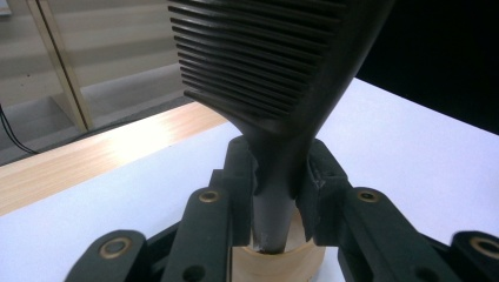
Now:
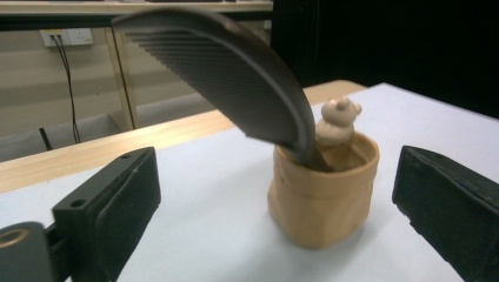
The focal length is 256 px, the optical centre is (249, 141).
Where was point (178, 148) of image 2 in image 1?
[112, 177]
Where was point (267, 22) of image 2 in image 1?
out of view
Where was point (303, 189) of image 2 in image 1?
[248, 269]
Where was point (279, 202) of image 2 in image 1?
hidden
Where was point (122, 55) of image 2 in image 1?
[55, 29]
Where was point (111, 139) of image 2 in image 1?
[29, 162]
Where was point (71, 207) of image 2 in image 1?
on the gripper
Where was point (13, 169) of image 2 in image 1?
out of view
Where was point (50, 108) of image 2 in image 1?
out of view
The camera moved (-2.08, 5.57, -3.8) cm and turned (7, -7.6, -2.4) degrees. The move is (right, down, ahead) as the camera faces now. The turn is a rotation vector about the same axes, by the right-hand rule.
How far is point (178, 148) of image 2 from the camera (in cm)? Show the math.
In image 1: (112, 177)
Lens distortion: small
Corrected for the turn = (112, 177) rotated by (-7, 7.6, 2.4) degrees = (149, 202)
Disparity in y = 202 − 148 = 54 px
Pixels from centre = 202 − 141 = 61 px
Depth = (focal length × move down − pixels from centre × move ahead) ÷ disparity = (256 × 5.57 − 61 × (-3.8)) ÷ 54 = (1425.92 − (-231.8)) ÷ 54 = 1657.72 ÷ 54 = 30.7 cm
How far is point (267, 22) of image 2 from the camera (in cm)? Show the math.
In image 1: out of view, so can't triangulate
Depth by eye ≈ 154.7 cm
